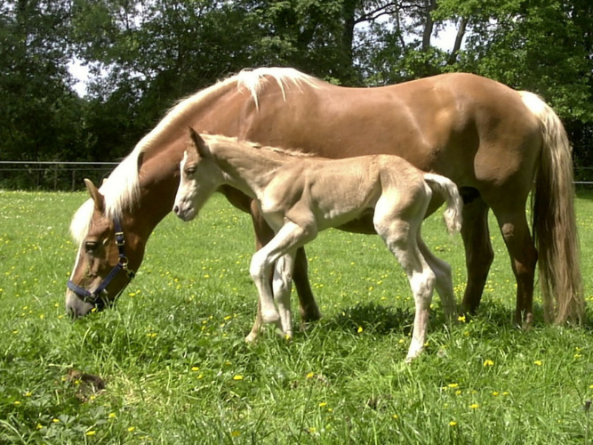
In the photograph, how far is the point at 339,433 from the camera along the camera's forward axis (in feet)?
10.5

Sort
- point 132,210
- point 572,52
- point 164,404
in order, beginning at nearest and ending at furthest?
point 164,404 → point 132,210 → point 572,52

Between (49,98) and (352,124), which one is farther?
(49,98)

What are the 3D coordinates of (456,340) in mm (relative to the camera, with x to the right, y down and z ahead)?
(948, 698, 4567)

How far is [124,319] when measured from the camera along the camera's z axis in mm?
4751

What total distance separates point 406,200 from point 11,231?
32.6 feet

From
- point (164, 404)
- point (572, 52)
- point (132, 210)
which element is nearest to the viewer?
point (164, 404)

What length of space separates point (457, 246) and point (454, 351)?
8718 mm

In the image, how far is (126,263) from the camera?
533 cm

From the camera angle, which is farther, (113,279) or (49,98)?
(49,98)

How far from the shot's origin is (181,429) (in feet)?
11.0

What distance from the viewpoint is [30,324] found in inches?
197

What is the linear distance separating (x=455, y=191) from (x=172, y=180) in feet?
6.27

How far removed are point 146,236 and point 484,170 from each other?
7.80 ft

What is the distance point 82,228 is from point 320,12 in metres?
27.8

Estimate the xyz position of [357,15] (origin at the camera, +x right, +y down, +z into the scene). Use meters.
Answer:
(2.84, -9.56, 35.80)

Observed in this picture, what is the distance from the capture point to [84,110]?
31.0 meters

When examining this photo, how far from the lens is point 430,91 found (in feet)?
17.8

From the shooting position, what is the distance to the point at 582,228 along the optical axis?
55.3ft

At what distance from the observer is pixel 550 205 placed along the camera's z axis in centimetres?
562

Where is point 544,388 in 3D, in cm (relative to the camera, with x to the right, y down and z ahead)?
(131, 88, 406)

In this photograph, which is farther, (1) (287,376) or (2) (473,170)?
(2) (473,170)

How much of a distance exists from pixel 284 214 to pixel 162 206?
44.5 inches
